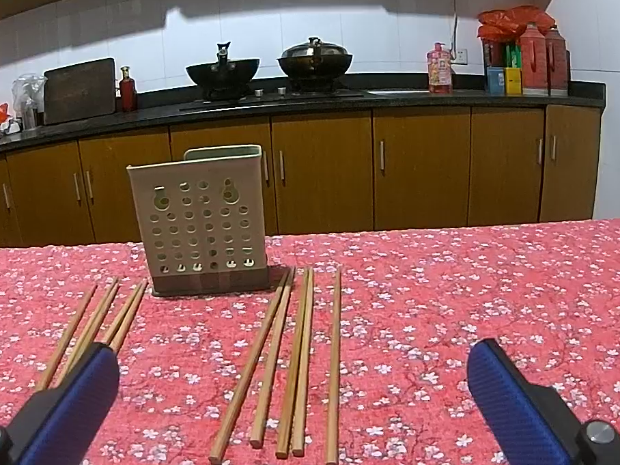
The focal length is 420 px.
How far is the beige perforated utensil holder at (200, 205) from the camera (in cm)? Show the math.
Physical span ≈ 12.9 cm
Edges: (139, 227), (263, 216)
Span in pixels = √((263 - 139)² + (227 - 216)²) = 124 px
Depth = focal length · physical span / span in pixels = 420 · 12.9 / 124 = 43.7 cm
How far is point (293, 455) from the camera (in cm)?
23.1
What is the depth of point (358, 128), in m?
1.537
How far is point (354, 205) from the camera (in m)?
1.636
